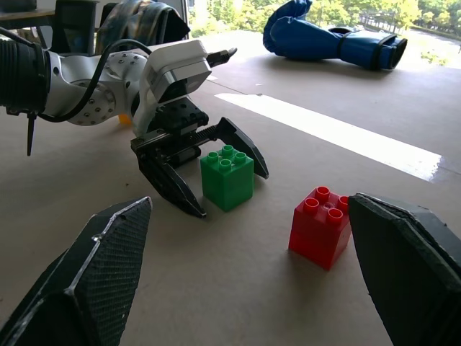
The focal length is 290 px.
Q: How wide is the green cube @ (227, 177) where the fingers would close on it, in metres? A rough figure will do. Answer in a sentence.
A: The real-world width of the green cube @ (227, 177) is close to 0.04 metres.
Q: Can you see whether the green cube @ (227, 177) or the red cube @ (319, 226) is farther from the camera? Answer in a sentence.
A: In this photo, of the green cube @ (227, 177) and the red cube @ (319, 226), the more distant one is the green cube.
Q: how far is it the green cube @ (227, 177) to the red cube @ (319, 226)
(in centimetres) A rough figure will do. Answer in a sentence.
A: Going straight from the green cube @ (227, 177) to the red cube @ (319, 226) covers 8 centimetres.
